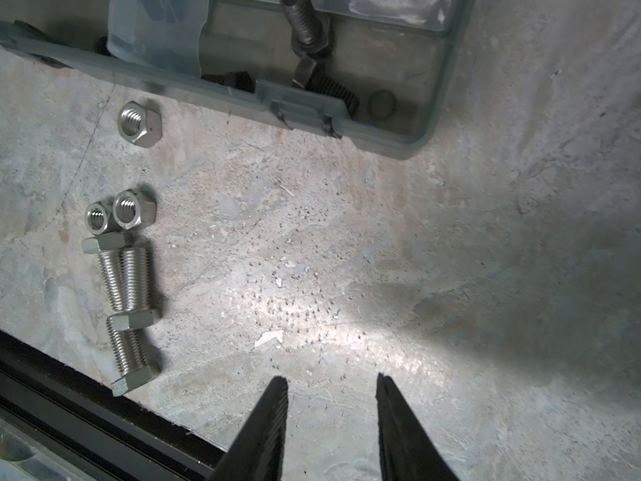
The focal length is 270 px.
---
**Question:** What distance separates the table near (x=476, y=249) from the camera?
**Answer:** 13.9 cm

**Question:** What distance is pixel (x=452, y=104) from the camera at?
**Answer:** 13.8 cm

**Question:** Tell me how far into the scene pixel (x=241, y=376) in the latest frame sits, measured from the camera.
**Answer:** 18.4 cm

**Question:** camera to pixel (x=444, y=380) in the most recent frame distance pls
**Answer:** 14.8 cm

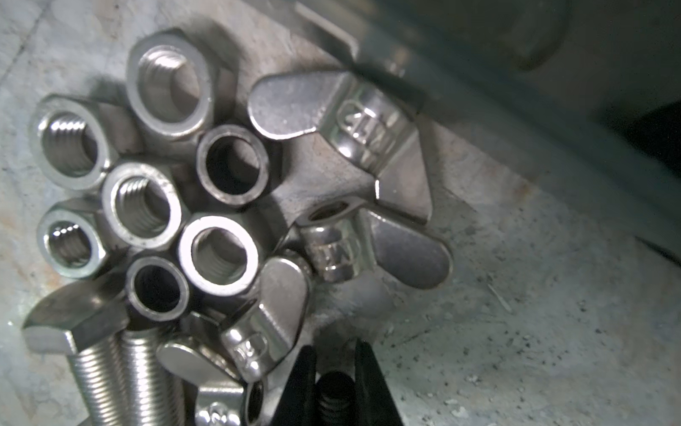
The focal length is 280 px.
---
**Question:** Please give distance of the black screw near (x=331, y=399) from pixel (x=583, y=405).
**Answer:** 8.8 cm

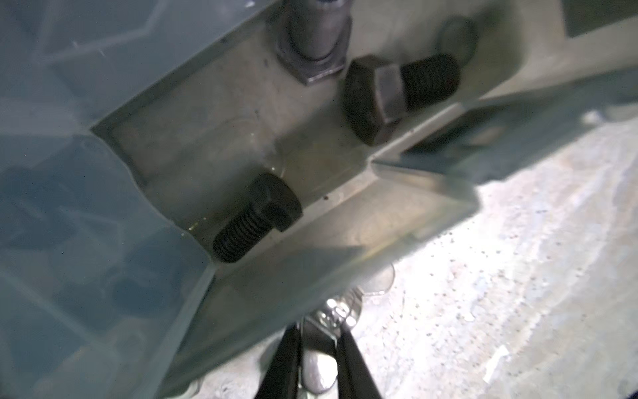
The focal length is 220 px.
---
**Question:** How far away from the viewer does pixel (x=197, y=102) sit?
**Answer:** 7.6 cm

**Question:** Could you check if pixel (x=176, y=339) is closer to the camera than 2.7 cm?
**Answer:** no

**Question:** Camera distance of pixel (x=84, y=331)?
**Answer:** 4.0 cm

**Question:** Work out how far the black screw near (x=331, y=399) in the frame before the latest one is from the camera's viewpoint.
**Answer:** 7.7 cm

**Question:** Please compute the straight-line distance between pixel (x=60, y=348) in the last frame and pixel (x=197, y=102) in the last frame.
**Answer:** 6.7 cm

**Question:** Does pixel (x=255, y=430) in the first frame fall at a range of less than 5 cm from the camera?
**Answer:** no

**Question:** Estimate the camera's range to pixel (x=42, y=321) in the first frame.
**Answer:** 23.3 cm

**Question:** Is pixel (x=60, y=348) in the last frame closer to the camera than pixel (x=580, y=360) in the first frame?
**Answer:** yes

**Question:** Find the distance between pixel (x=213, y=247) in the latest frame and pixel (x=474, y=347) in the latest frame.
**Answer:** 13.6 cm

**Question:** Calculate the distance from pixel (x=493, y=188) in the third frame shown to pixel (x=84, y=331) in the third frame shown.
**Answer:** 13.4 cm

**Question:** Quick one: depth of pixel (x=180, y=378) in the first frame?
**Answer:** 19.8 cm

